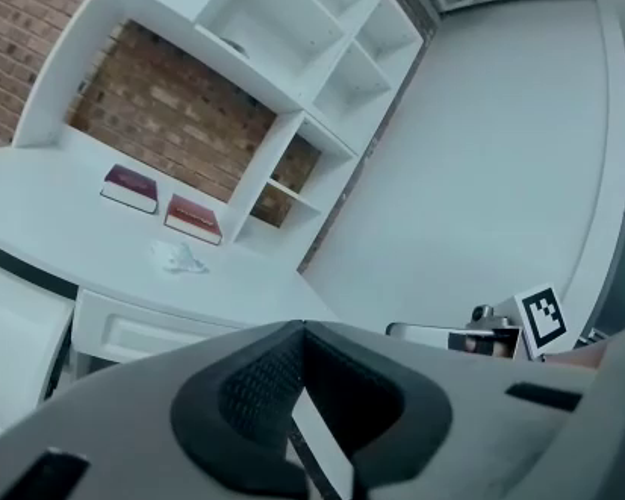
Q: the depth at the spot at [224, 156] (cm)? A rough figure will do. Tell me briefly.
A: Estimated at 86 centimeters.
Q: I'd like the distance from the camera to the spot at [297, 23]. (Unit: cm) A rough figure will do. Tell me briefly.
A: Roughly 60 centimeters from the viewpoint.
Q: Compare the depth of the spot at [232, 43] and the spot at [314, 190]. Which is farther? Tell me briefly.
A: Probably the spot at [314, 190].
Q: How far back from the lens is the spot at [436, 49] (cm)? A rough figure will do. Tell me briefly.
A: The depth is 106 centimeters.
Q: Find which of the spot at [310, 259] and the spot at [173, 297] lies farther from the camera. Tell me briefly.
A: The spot at [310, 259] sits farther back.
